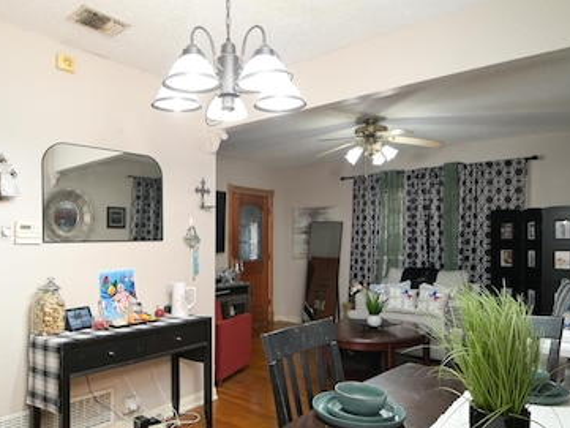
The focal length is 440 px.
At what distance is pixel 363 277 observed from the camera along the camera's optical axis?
628 cm

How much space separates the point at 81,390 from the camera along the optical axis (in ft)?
8.18

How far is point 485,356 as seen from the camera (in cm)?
110

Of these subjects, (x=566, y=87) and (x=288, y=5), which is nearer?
(x=288, y=5)

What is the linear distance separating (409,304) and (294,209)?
258cm

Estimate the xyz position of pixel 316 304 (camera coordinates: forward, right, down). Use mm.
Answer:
(6611, 419, 1332)

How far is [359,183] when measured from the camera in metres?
6.46

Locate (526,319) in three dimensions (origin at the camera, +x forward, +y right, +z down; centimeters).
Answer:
(115, 56, 26)

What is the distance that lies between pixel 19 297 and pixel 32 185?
635 millimetres

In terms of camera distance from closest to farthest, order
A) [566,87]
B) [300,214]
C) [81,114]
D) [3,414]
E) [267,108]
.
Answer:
[267,108]
[3,414]
[81,114]
[566,87]
[300,214]

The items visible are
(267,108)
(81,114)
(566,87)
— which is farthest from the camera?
(566,87)

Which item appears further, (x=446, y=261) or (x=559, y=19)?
(x=446, y=261)

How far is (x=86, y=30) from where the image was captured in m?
2.39

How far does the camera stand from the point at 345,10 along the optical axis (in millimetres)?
2398

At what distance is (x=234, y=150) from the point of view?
227 inches

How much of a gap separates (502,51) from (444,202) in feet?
11.8

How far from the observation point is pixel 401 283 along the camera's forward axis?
5.45 meters

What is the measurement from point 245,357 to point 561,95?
3454mm

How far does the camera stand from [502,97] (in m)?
4.01

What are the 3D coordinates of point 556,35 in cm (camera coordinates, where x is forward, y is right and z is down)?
(226, 118, -79)

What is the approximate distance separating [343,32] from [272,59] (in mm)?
1350

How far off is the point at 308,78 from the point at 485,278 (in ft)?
12.2

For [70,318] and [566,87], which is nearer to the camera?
[70,318]
